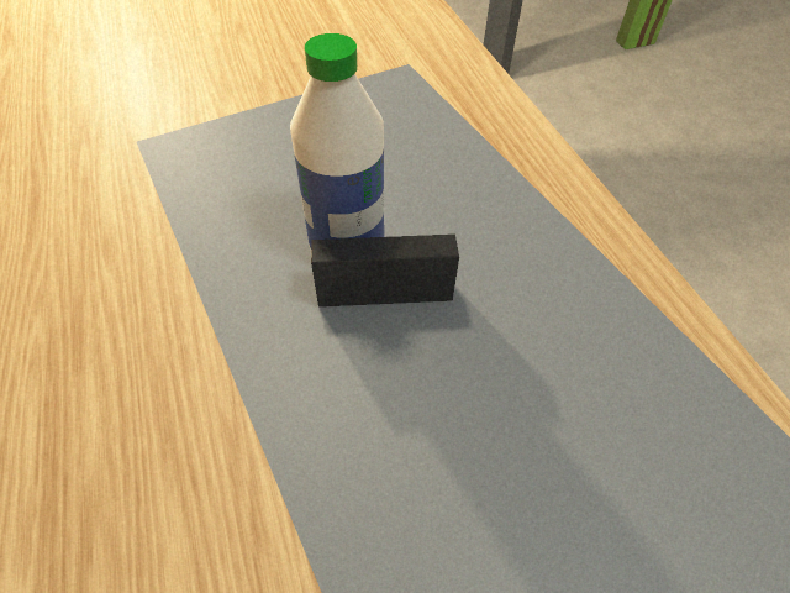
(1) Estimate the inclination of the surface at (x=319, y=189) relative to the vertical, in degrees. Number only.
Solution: 0
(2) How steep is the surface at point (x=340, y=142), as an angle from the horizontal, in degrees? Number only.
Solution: 63
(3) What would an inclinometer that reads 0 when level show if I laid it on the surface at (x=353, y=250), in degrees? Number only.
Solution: 0
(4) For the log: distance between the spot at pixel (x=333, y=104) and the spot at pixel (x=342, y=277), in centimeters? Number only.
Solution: 12
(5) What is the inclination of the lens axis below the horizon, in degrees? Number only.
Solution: 53
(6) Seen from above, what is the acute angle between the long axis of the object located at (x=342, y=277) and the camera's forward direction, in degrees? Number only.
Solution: 85
